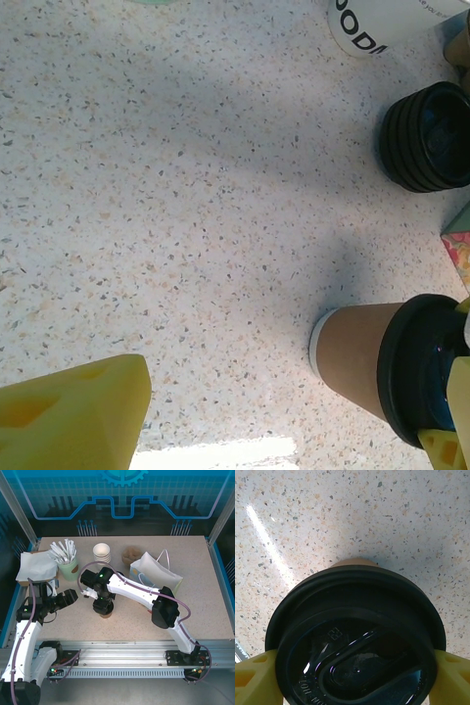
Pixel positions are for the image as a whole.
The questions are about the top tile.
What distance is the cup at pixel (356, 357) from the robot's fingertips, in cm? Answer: 15.0 cm
